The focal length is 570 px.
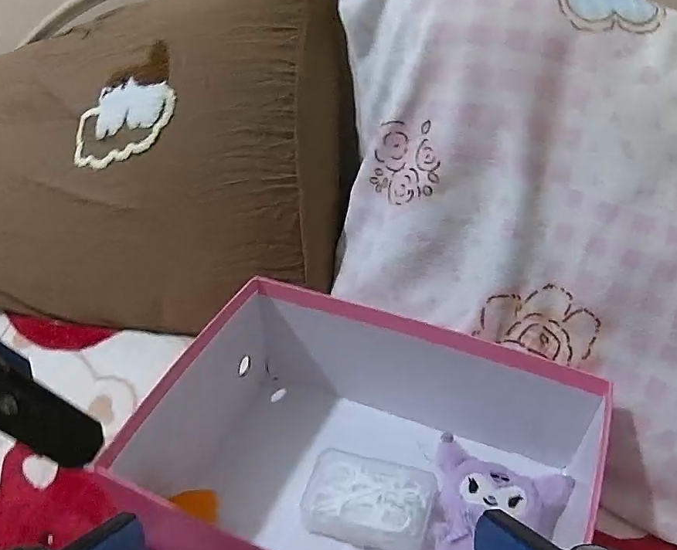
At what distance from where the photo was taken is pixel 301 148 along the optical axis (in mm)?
440

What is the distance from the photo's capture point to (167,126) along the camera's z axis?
451 mm

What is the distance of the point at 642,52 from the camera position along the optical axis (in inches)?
11.85

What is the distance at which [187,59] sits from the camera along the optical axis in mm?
443

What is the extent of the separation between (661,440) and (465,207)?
8.00 inches

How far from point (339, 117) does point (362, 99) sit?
0.029 metres

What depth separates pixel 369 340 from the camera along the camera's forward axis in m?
0.394

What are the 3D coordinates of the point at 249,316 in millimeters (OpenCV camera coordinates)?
(-64, 29, 409)

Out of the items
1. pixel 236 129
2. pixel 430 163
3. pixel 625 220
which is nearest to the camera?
pixel 625 220

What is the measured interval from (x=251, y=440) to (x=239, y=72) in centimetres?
28.4

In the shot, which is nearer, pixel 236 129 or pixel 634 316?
pixel 634 316

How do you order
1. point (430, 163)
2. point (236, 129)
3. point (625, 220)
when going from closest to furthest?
point (625, 220), point (430, 163), point (236, 129)

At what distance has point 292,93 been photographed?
1.406ft

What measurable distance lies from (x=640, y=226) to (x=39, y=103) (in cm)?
56.6

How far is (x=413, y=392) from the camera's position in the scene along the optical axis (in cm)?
40.4

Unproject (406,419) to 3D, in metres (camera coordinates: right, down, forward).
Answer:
(0.052, 0.108, 0.422)

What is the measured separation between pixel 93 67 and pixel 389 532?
491mm

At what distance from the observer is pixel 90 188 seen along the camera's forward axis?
0.482m

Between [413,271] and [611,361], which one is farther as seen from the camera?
[413,271]

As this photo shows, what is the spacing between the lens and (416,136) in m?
0.391

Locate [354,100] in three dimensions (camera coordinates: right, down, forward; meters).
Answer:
(0.014, -0.146, 0.463)

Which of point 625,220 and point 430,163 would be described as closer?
point 625,220

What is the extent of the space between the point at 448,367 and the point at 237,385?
0.507 ft
